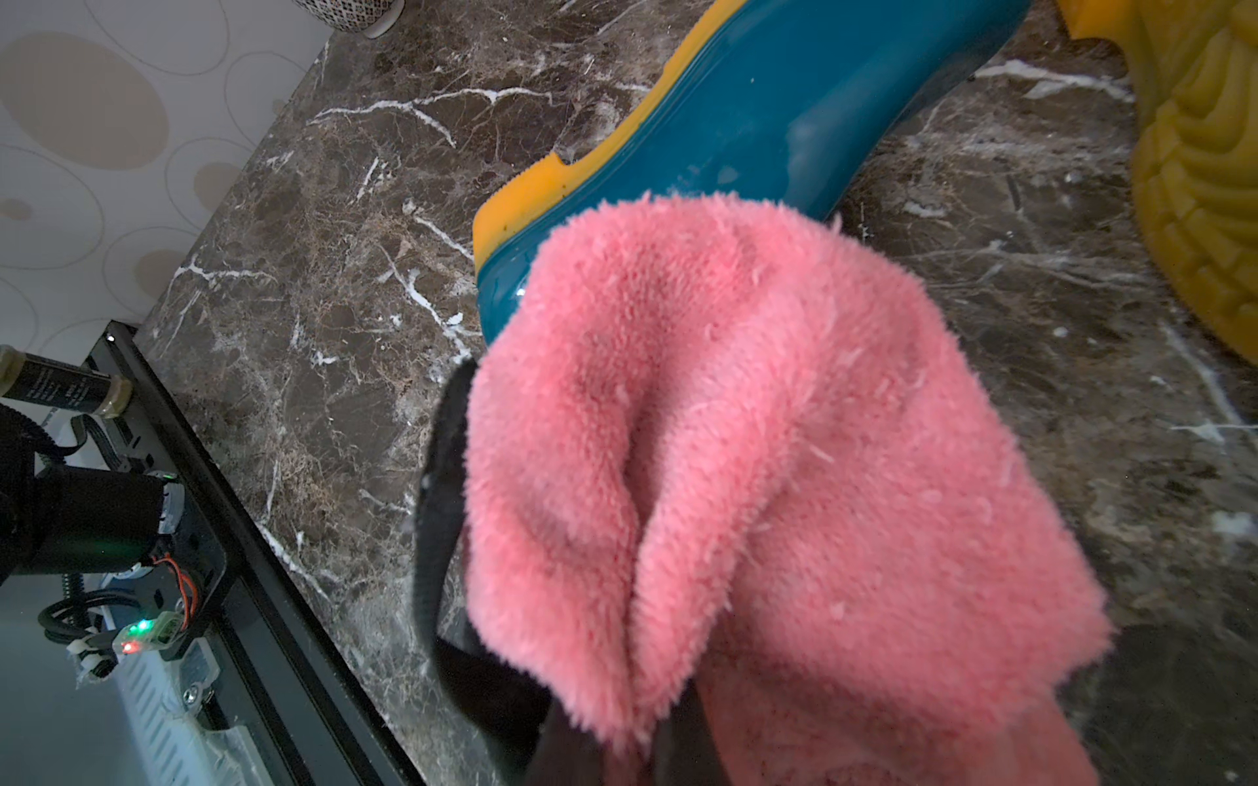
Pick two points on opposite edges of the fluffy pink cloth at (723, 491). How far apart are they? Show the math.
True size ≈ 9.9 cm
Edges: (467, 491), (1042, 491)
Size in pixels = 1042 - 467 = 575 px
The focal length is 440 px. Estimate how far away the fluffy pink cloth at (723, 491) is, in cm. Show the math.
Distance from the camera = focal length · true size / size in pixels = 440 · 9.9 / 575 = 7.6 cm
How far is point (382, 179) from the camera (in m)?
0.36
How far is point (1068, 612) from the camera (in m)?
0.07
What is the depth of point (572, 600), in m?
0.07
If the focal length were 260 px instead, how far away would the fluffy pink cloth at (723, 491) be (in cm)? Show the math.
Distance from the camera = focal length · true size / size in pixels = 260 · 9.9 / 575 = 4.5 cm
